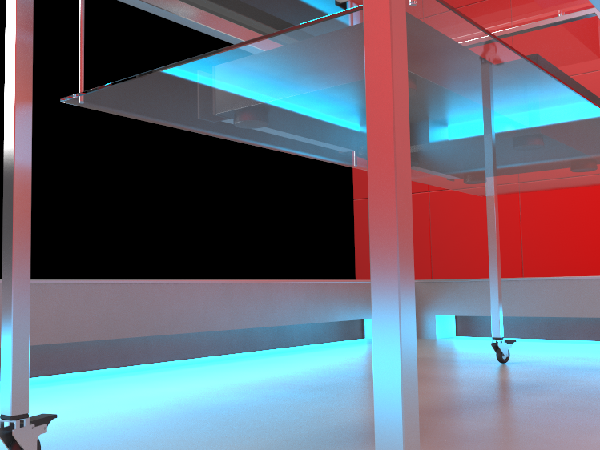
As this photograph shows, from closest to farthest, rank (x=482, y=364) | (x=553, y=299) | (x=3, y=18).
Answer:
(x=482, y=364)
(x=3, y=18)
(x=553, y=299)

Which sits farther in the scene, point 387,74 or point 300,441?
point 300,441

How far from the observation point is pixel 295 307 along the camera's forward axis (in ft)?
8.02

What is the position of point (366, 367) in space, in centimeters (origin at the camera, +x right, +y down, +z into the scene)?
(18, 40, 199)

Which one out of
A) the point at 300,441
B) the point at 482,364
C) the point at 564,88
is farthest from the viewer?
the point at 482,364

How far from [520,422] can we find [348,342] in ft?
5.82

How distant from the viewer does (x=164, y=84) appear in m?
0.87

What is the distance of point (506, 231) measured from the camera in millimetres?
3725

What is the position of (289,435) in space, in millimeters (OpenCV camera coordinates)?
(-16, 321, 1080)

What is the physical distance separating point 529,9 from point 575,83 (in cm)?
33

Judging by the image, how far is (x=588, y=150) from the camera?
1.38m

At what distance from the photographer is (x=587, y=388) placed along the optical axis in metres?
1.55

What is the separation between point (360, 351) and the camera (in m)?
2.49

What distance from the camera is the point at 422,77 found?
34.3 inches

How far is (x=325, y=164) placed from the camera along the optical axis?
408cm

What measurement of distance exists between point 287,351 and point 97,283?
3.03ft

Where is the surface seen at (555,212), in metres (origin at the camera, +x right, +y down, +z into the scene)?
(1.26, -0.06, 3.59)

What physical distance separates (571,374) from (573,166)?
563mm

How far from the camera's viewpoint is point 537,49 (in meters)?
1.43

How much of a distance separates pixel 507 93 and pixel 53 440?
0.82 meters

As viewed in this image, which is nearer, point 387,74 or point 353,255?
point 387,74

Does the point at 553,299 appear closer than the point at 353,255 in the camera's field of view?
Yes

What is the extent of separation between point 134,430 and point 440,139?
70cm
